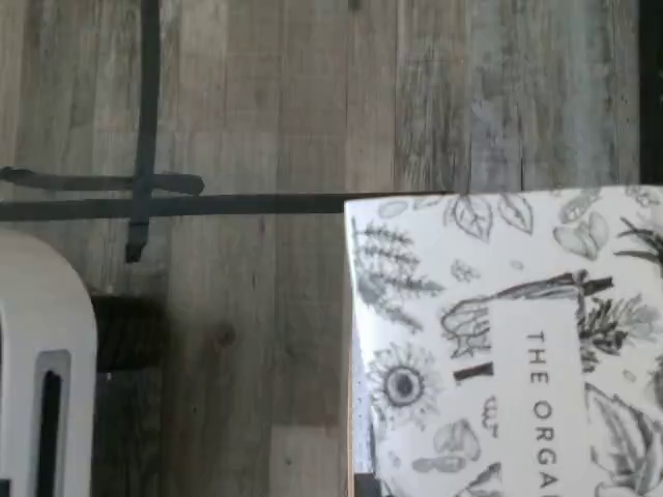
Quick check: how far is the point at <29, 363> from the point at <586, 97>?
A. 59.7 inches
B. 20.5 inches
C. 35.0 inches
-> B.
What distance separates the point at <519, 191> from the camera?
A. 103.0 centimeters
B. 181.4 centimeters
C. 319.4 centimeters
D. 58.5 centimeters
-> D.
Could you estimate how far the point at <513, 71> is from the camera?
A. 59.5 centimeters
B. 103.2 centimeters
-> A.
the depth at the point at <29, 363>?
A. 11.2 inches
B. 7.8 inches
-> A.
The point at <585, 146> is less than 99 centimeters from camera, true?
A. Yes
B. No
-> A.
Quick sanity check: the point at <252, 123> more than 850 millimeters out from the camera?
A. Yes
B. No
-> B.
